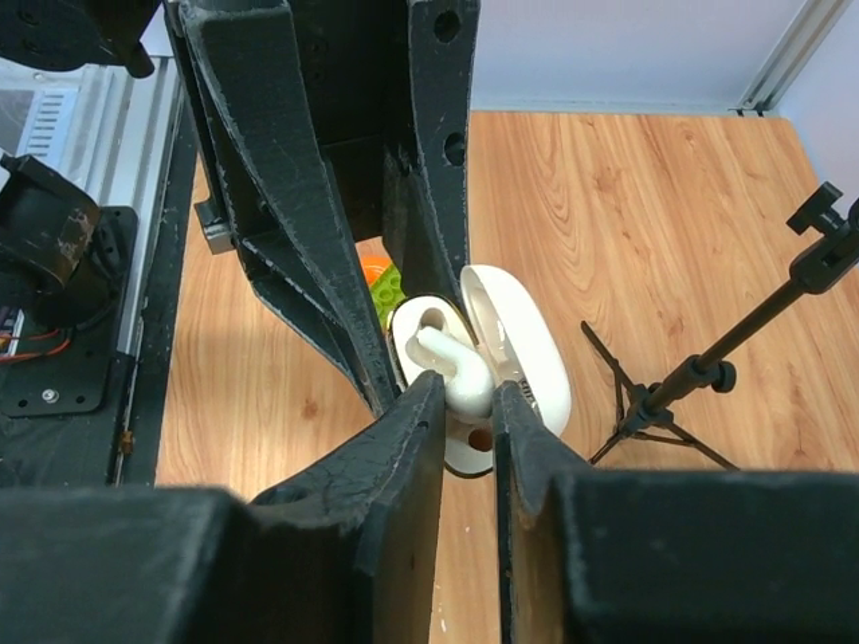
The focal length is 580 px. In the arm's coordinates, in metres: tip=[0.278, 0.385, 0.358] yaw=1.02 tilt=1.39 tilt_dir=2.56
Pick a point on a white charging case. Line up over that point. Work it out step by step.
White charging case: pixel (512, 341)
Spot straight below the gripper: (409, 555)
Gap right in the image ~ 0.009 m
Gap up in the image ~ 0.009 m
Image right, in the arm's axes = (cos(yaw), sin(yaw)) = (cos(1.02), sin(1.02)) = (0.523, 0.852)
Image up, in the arm's axes = (-sin(yaw), cos(yaw)) = (-0.852, 0.523)
Move = gap right * image right + gap up * image up = 0.009 * (0.523, 0.852) + 0.009 * (-0.852, 0.523) = (-0.003, 0.012) m
Goal = tip + move = (0.278, 0.385) + (-0.003, 0.012) = (0.275, 0.397) m
Length of the move = sqrt((-0.003)**2 + 0.012**2) = 0.012 m
Lined up already (within 0.02 m)? 0.012 < 0.02, so yes
